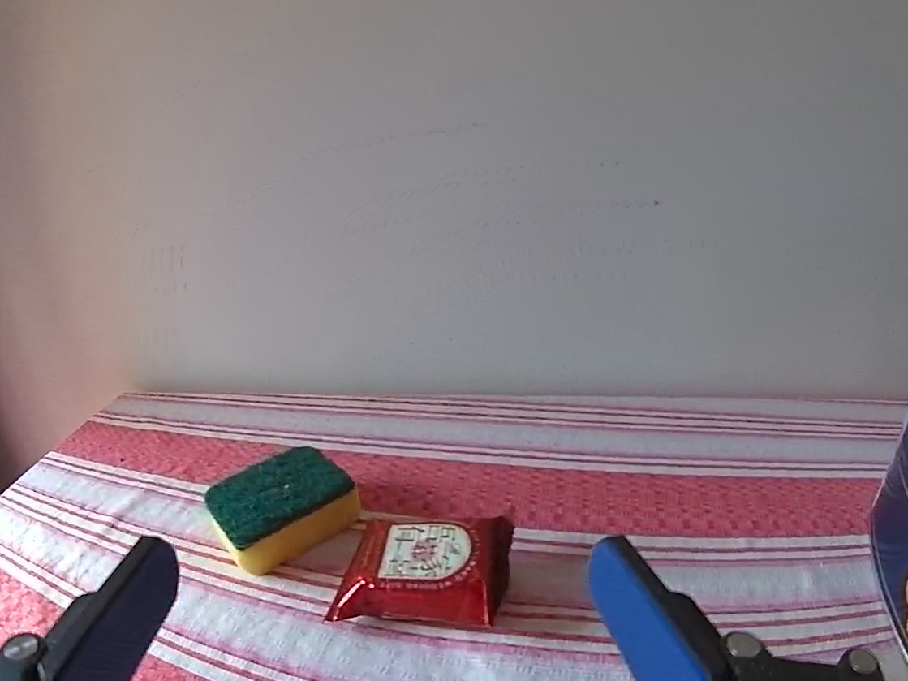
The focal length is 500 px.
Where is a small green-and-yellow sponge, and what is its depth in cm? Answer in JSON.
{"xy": [290, 502], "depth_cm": 23.3}
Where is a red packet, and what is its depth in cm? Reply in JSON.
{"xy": [411, 571], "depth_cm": 18.7}
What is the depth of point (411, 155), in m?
0.306
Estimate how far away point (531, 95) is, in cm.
26.5
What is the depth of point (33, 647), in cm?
6.1
